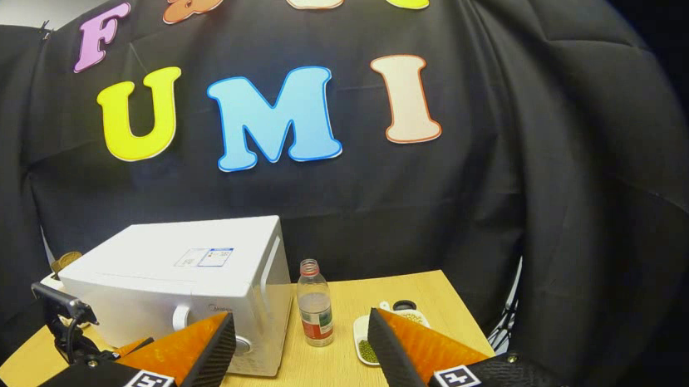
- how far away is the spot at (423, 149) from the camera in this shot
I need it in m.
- 0.703m.
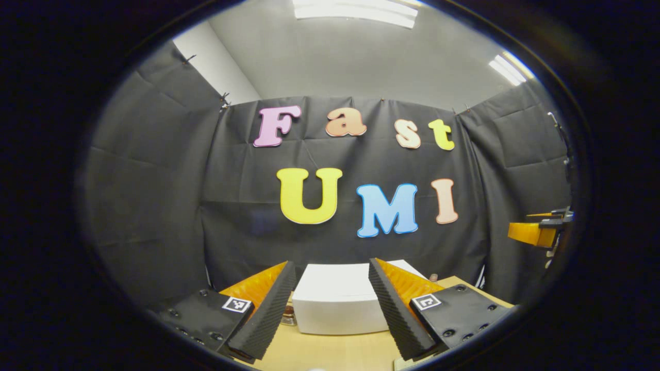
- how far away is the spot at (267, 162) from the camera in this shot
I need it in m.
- 0.878m.
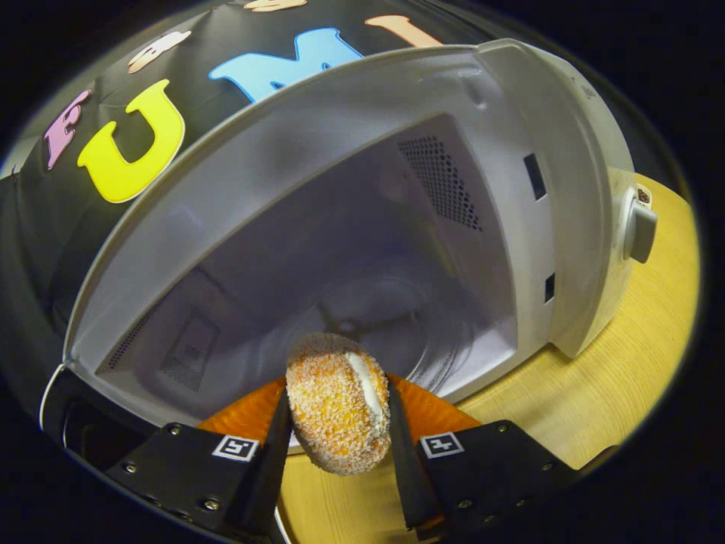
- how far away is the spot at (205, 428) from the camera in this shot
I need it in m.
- 0.063m.
